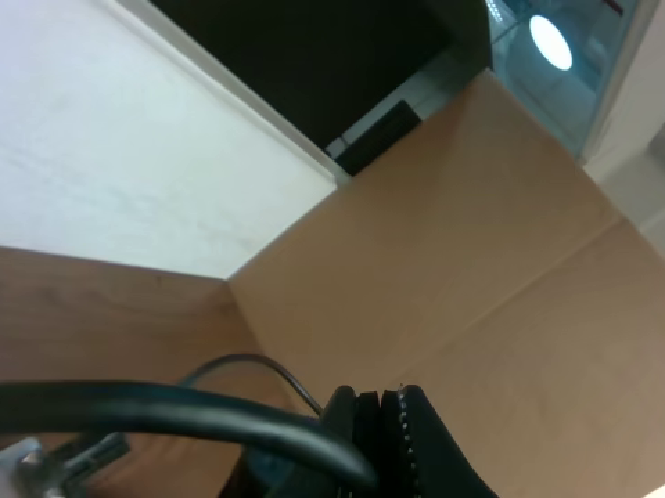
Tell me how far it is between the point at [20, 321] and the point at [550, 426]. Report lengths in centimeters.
Approx. 83.8 centimeters.
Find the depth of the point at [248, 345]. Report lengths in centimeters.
Approx. 99.9 centimeters.
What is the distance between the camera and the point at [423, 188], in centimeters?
Approx. 93.4 centimeters.
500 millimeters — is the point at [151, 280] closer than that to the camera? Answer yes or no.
No.
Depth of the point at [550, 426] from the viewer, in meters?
Approx. 0.779 meters.
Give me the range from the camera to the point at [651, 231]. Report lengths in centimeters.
Approx. 287.0 centimeters.
